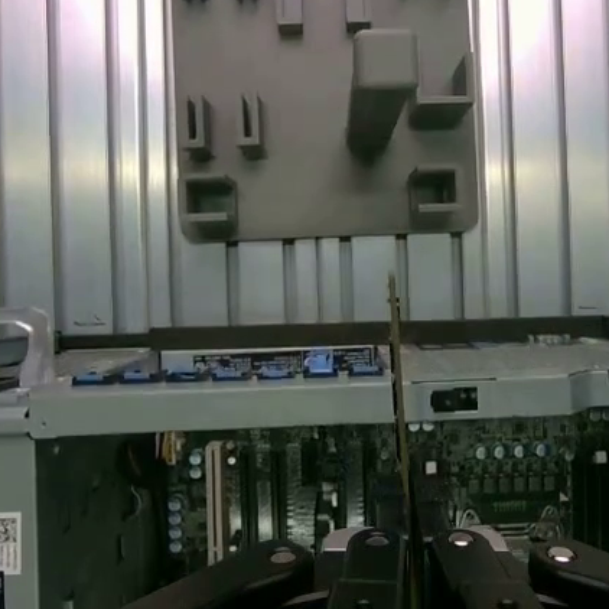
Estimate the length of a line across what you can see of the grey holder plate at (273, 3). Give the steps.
Physical span ≈ 20.3 cm
Edges: (175, 85), (472, 75)
Apparent span = sqrt((472 - 175)^2 + (85 - 75)^2) = 297 px
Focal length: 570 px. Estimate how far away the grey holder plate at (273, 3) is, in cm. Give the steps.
Distance = focal length * physical span / apparent span = 570 * 20.3 / 297 = 39.0 cm
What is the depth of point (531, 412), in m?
0.24
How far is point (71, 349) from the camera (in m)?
0.39
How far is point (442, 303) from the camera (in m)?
0.41
